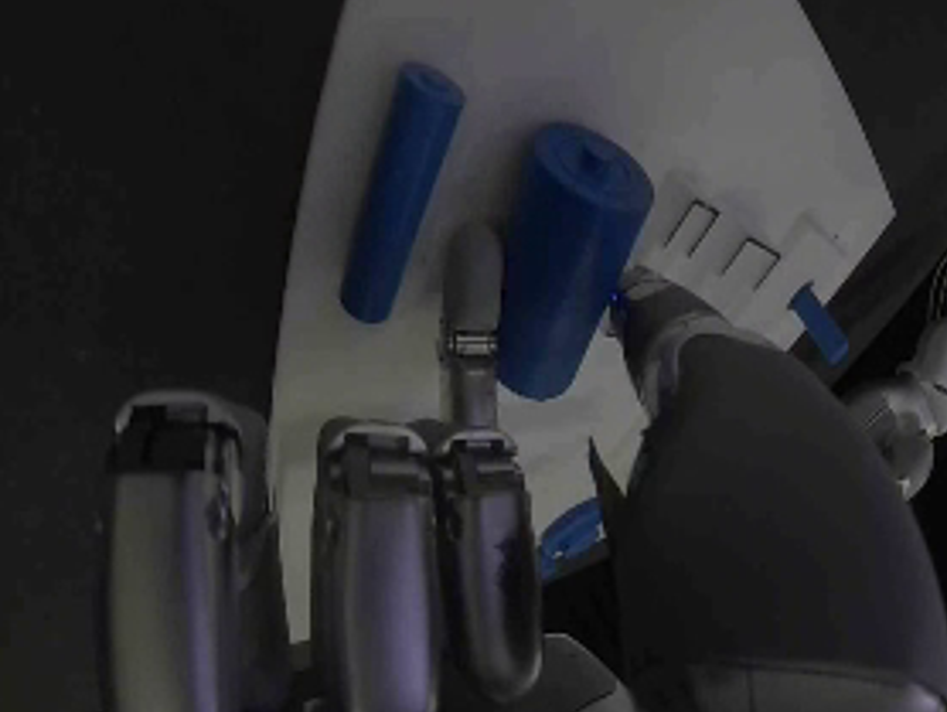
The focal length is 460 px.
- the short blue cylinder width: 0.030 m.
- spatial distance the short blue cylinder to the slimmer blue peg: 0.039 m.
